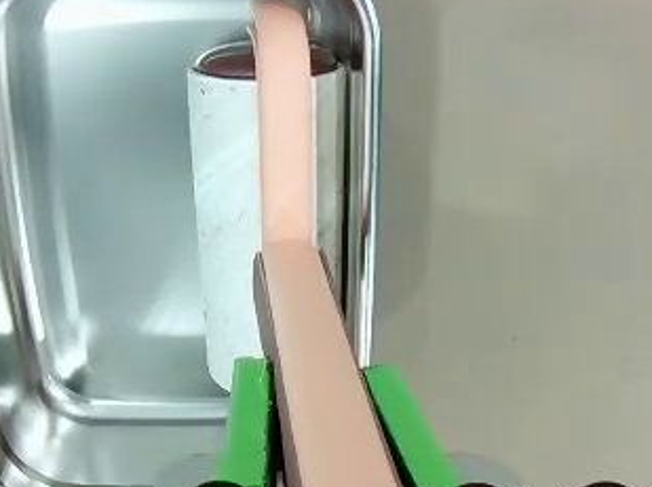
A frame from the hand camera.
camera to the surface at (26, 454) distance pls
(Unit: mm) About 248 millimeters.
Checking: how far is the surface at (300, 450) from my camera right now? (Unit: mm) About 120 millimeters.
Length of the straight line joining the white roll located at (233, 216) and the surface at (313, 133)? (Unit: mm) About 38 millimeters.
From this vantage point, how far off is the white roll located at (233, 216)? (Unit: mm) About 213 millimeters.
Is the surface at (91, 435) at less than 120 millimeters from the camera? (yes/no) No.
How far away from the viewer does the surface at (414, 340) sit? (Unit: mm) About 284 millimeters.
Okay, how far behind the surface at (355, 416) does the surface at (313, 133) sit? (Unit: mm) About 62 millimeters.
